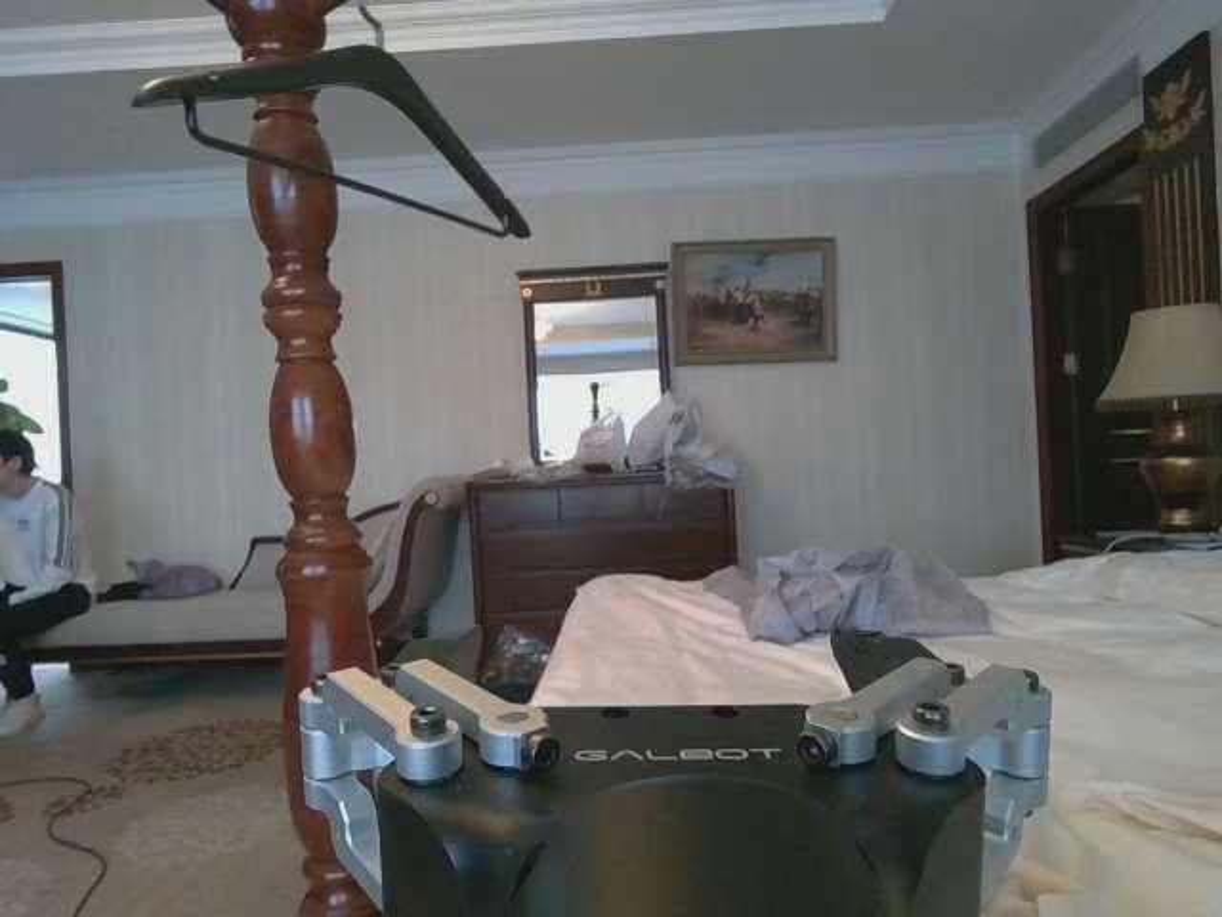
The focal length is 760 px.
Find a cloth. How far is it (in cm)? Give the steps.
Location: (41, 520)
Edges: (34, 486), (51, 594)
Span in the image = sqrt((51 - 34)**2 + (594 - 486)**2) = 109 px
Physical span ~ 44.4 cm
Depth = focal length * physical span / span in the image = 760 * 44.4 / 109 = 309.6 cm
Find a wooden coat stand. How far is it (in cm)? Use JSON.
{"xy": [325, 574], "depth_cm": 72.7}
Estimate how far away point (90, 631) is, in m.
3.10
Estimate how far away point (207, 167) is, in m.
3.75
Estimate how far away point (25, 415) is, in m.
3.96
